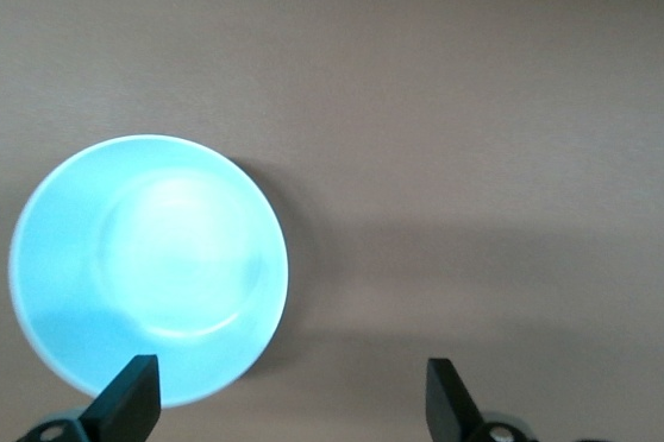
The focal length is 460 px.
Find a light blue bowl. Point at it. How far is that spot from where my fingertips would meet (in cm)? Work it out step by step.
Where the fingertips would meet: pixel (297, 368), depth ≈ 16.4 cm
Light blue bowl: pixel (149, 246), depth ≈ 23.7 cm
Ahead = object depth − fingertip depth = 23.7 − 16.4 = 7.3 cm
Right of the fingertips ≈ -8.1 cm
Down from the fingertips ≈ -3.6 cm
Straight-line distance = √(ahead² + right² + down²) = √(7.3² + (-8.1)² + (-3.6)²) = 11.5 cm
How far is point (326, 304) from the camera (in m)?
0.246
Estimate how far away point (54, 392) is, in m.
0.244
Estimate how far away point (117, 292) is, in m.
0.235
